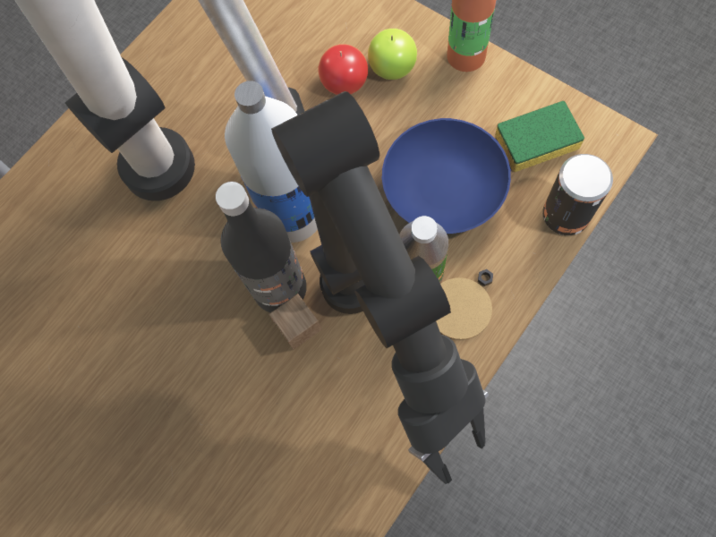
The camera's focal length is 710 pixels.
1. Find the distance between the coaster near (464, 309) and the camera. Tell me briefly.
It's about 96 centimeters away.
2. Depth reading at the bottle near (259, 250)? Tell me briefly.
79 centimeters from the camera.
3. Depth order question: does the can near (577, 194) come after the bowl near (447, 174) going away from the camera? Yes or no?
No
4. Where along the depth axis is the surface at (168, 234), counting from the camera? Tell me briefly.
It's 103 centimeters away.
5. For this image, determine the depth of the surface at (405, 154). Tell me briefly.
Approximately 103 centimeters.
